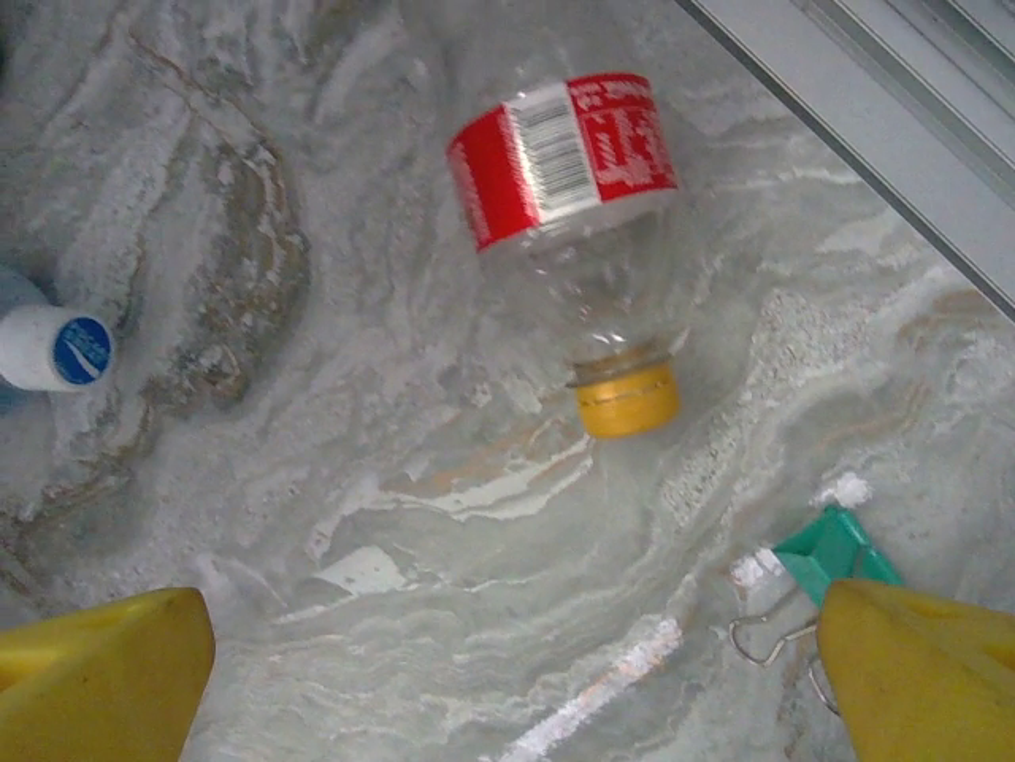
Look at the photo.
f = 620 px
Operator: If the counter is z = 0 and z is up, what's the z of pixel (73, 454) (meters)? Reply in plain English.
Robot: It's 0.000 m up.
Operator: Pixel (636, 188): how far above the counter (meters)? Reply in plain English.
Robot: It's 0.051 m up.
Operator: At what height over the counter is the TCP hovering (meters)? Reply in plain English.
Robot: I'd estimate 0.134 m.
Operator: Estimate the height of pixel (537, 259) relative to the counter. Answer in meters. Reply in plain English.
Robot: It's 0.049 m up.
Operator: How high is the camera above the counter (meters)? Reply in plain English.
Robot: The camera is at 0.220 m.
